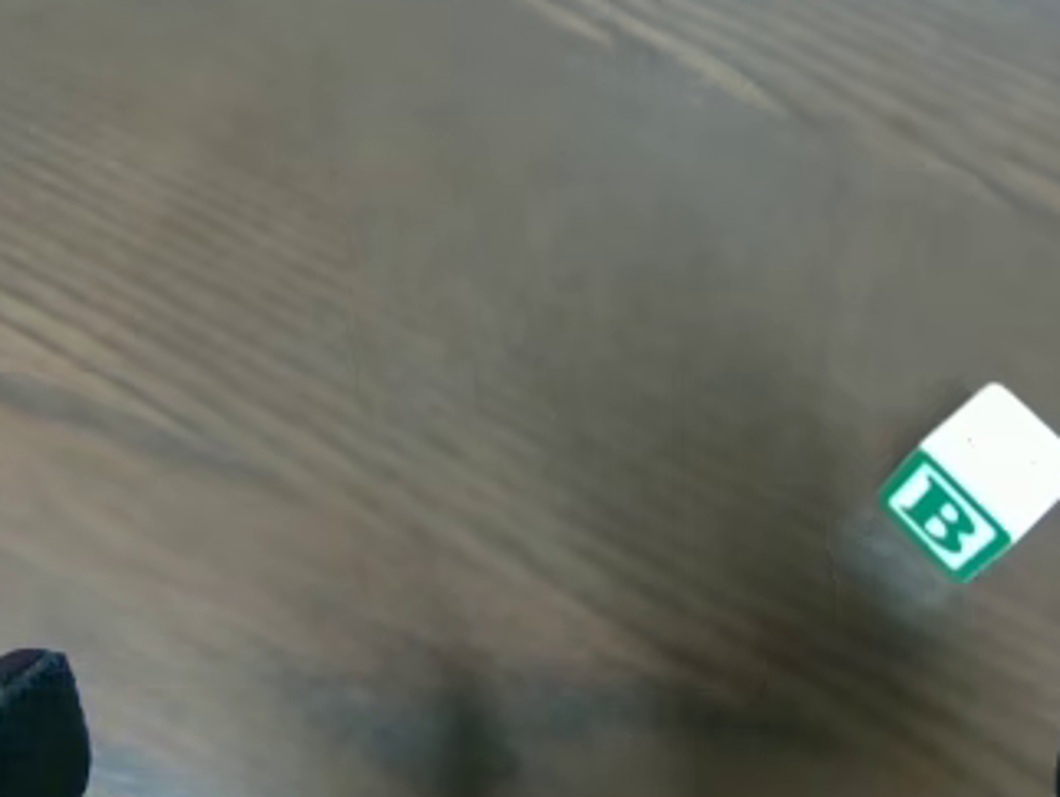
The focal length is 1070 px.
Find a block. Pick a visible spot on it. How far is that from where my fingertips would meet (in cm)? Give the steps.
Where the fingertips would meet: at (552, 712), depth ≈ 9.5 cm
Block: at (992, 469), depth ≈ 24.6 cm
Ahead = object depth - fingertip depth = 24.6 - 9.5 = 15.1 cm
Right of the fingertips ≈ 10.0 cm
Down from the fingertips ≈ -0.3 cm
Total distance = sqrt(ahead^2 + right^2 + down^2) = sqrt(15.1^2 + 10.0^2 + (-0.3)^2) = 18.1 cm
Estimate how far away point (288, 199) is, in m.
0.294
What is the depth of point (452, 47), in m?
0.336
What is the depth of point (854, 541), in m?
0.263
